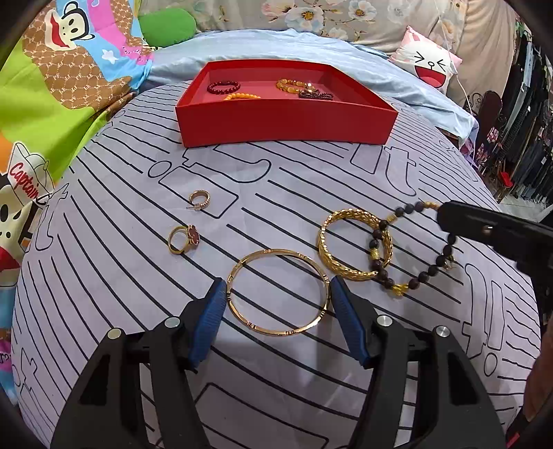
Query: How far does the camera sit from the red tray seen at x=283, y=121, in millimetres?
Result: Roughly 193 mm
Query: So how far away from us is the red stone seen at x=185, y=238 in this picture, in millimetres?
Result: Roughly 142 mm
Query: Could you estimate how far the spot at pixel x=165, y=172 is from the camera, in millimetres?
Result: Roughly 178 mm
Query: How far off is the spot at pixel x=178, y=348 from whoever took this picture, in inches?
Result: Roughly 2.4 in
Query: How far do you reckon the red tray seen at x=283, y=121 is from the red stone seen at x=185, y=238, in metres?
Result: Roughly 0.143 m
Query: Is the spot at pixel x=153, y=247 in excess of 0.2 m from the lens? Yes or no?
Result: No
